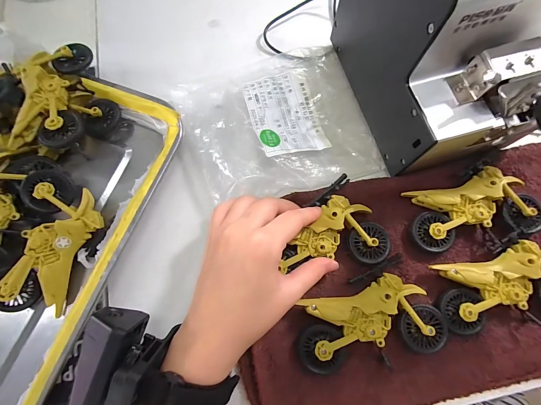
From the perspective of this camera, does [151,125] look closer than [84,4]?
Yes

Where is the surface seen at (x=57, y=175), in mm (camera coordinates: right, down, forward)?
(-193, -25, 247)

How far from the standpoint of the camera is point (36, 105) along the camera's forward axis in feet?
0.815

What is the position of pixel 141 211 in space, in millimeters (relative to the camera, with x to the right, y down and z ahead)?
(-115, 8, 242)

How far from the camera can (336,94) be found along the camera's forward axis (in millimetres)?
296

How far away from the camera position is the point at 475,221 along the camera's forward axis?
0.793ft

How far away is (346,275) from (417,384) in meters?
0.099

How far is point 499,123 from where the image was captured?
0.202 metres

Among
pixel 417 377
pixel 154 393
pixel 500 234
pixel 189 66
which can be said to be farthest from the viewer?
pixel 189 66

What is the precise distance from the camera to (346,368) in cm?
22.6

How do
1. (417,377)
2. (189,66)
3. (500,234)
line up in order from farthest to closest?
(189,66)
(500,234)
(417,377)

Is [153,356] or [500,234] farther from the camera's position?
[500,234]

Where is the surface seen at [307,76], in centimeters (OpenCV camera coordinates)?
(4.0, -13.6, 29.3)

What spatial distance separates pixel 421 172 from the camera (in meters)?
0.263

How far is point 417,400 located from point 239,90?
1.062 ft

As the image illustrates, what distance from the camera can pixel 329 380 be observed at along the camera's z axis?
223 mm

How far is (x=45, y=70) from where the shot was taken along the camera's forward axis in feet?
0.850

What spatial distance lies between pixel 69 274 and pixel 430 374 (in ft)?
1.032

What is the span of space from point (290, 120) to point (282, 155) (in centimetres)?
5.1

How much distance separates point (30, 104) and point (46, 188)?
83 mm

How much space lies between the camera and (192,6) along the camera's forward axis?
1.115 ft

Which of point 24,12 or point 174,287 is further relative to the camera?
point 24,12

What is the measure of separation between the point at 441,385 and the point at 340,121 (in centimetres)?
25.3
